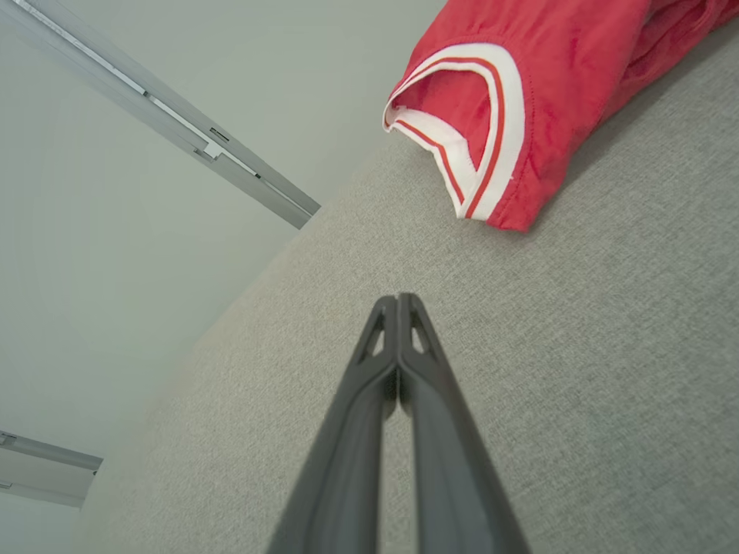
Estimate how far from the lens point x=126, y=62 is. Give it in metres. About 0.619 m.
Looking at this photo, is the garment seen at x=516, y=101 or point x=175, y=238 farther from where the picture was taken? Point x=175, y=238.
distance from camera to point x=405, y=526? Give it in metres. About 0.170 m.
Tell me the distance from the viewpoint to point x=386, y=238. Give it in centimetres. About 29.1 cm.
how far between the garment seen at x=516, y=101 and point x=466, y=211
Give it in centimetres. About 6.1 cm.
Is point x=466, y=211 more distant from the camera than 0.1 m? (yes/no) Yes.
